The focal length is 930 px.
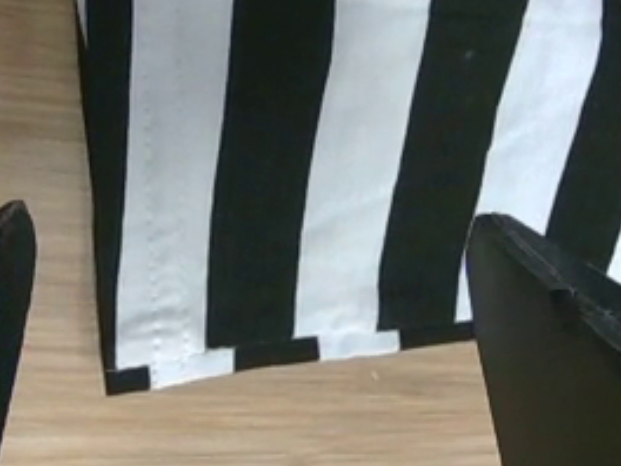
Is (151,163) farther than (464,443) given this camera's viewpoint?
No

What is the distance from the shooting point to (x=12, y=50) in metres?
0.158

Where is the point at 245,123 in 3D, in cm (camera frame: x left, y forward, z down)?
(1.2, 17.6, -2.1)

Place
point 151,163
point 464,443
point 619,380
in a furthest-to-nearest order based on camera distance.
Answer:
point 464,443, point 151,163, point 619,380

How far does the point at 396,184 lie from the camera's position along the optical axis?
0.193 meters

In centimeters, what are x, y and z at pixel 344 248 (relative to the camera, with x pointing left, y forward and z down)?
(-0.7, 19.6, 0.3)

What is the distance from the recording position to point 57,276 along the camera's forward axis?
183mm

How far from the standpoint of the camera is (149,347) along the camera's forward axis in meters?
0.191

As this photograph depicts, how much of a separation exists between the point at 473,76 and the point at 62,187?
0.275 ft

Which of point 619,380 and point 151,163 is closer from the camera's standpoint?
point 619,380

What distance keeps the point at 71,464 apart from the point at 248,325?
5.0 centimetres

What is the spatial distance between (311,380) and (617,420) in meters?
0.126

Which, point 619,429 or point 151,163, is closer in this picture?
point 619,429

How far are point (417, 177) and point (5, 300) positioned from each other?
3.59 inches

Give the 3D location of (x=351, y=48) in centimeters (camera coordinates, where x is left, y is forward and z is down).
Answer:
(-0.8, 17.5, -3.5)

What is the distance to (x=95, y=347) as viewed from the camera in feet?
0.635

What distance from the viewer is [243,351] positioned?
7.88 inches

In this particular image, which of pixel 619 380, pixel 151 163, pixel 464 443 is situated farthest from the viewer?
pixel 464 443

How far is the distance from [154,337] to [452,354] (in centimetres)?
7.4

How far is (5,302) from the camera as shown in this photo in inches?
5.27

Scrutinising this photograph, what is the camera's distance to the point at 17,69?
16.0 centimetres

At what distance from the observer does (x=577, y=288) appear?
0.111m
